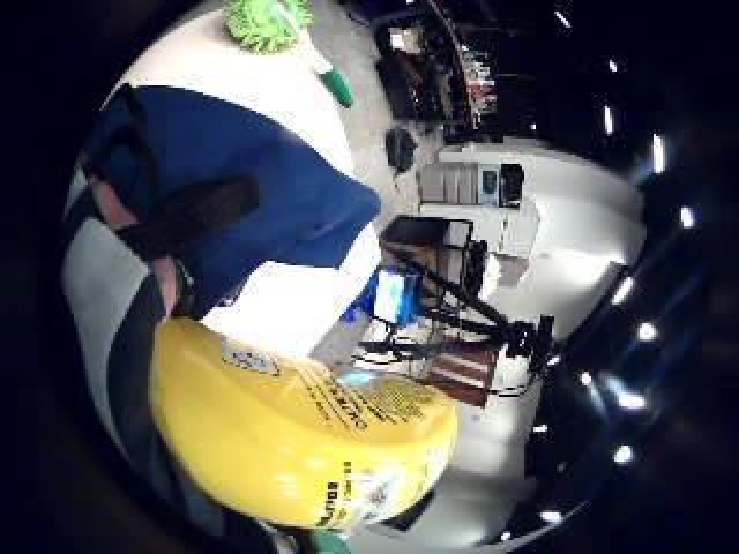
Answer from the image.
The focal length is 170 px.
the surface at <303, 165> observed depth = 10.2 cm.
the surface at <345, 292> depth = 33.2 cm.
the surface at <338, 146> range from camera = 26.1 cm.
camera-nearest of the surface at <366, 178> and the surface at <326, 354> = The surface at <326, 354>.
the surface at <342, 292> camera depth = 32.7 cm.
